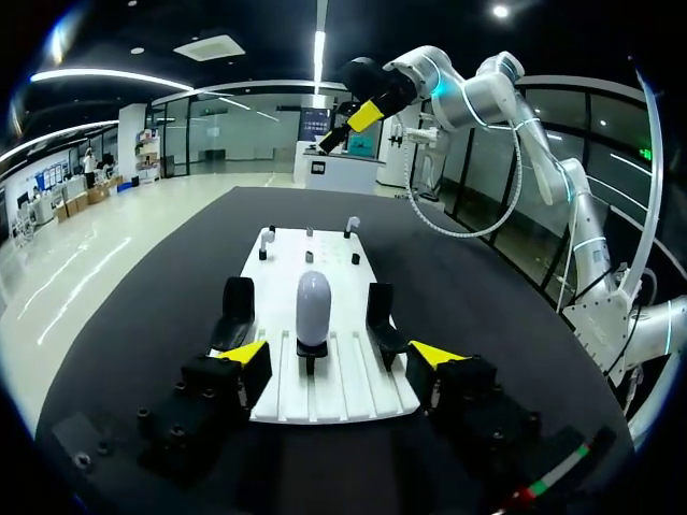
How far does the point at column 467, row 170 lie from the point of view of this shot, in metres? 2.966 metres
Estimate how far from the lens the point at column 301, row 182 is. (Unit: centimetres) 378.6 centimetres
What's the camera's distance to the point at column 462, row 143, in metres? 2.986 metres
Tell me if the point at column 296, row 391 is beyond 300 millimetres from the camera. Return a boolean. false
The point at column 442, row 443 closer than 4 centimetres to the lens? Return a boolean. false
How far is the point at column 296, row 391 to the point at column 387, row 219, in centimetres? 43.5 centimetres
